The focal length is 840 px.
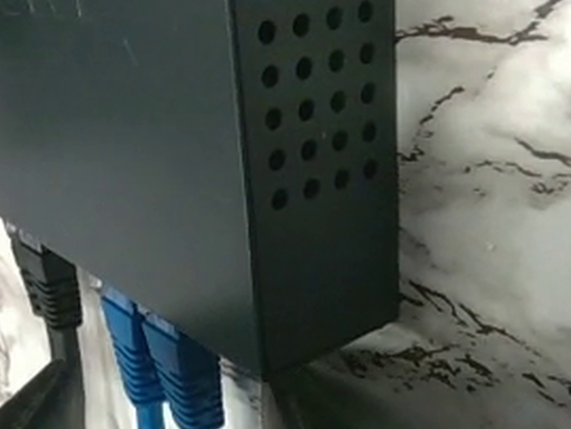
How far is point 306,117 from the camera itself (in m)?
0.10

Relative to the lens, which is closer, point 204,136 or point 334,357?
point 204,136

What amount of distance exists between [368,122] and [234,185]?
20 mm

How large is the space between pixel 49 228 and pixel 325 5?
0.256 ft

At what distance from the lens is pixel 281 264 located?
0.339ft

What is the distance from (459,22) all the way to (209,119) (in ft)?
0.10

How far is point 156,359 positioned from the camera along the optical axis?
15.4 centimetres

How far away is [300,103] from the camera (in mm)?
99

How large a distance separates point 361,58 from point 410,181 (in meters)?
0.02

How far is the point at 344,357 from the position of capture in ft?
0.44

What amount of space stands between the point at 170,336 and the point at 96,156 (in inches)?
1.47

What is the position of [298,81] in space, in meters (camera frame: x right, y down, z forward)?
(0.001, -0.015, 0.098)

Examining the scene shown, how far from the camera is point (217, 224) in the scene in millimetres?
105

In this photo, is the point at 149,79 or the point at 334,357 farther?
the point at 334,357

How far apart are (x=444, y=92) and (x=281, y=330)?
0.117ft

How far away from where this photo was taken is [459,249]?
0.11m

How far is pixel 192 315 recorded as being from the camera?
11.8cm

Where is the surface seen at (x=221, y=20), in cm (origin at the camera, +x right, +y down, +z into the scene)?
(-0.7, -2.1, 9.2)

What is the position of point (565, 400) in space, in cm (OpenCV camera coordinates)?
(3.3, 2.2, 10.2)

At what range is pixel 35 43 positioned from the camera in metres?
0.13
